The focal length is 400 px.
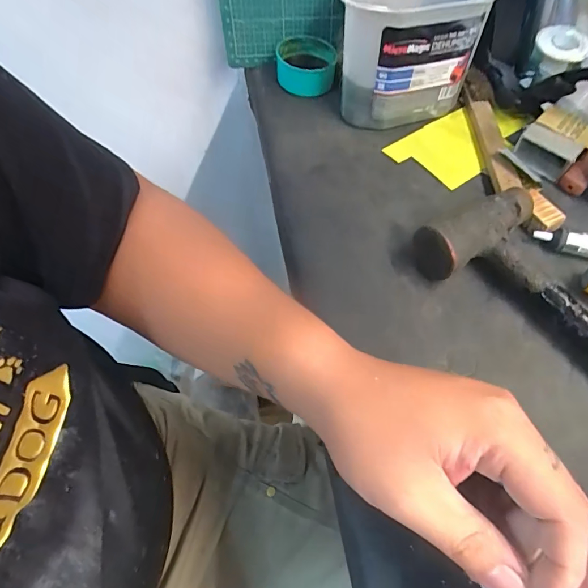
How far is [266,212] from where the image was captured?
0.63 meters

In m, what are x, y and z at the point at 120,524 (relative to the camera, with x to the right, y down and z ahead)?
(-0.113, 0.153, 0.262)

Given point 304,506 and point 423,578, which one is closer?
point 423,578

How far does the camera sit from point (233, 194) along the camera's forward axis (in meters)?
0.62

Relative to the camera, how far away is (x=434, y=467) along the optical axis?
6.33 inches

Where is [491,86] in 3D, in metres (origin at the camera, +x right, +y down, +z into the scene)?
(0.200, -0.207, 0.411)

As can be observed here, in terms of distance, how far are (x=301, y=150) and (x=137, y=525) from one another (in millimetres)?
333

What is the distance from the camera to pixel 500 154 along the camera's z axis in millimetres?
367

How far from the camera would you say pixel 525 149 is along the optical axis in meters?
0.37

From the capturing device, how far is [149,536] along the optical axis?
0.932ft

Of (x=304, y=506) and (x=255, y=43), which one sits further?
(x=255, y=43)

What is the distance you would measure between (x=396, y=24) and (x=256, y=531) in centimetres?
45.3

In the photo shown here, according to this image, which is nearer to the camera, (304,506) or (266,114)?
(304,506)

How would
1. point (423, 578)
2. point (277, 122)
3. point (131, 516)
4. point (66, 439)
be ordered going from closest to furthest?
1. point (423, 578)
2. point (66, 439)
3. point (131, 516)
4. point (277, 122)

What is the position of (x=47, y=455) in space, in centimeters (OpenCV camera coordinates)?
(-12.5, 8.3, 21.0)

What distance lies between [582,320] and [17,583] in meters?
0.37

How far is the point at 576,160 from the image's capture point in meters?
0.35

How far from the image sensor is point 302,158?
0.38 m

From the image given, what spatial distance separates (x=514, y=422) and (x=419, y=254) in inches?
6.69

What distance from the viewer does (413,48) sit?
1.125 feet

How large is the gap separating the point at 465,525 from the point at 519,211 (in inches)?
9.72

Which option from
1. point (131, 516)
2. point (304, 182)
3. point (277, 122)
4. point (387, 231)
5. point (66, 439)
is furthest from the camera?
point (277, 122)
